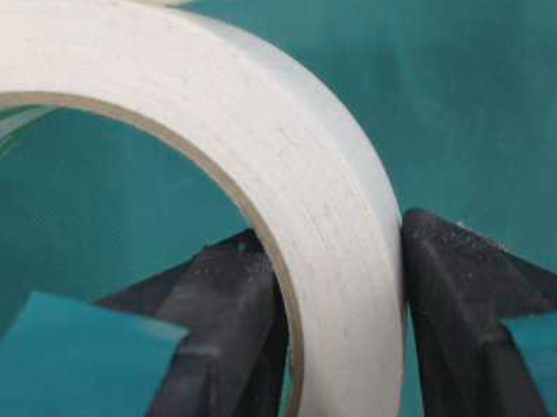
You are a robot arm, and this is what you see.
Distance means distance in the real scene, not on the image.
1. Measure pixel (87, 10) to pixel (169, 256), straight line.
7.7 inches
2. Measure pixel (269, 121) to pixel (28, 32), straight line.
1.4 inches
3. Measure pixel (61, 257) to pixel (86, 218), straight line.
0.7 inches
4. Quick sanity check: pixel (269, 121) more than 9 inches out from the camera? Answer yes or no.
no
5. Is pixel (28, 32) less than 2 inches away from where the picture was taken? Answer yes or no.
no
6. Is the distance from the camera to pixel (87, 10) smaller than the distance from the camera to pixel (169, 256)? Answer yes or no.
yes
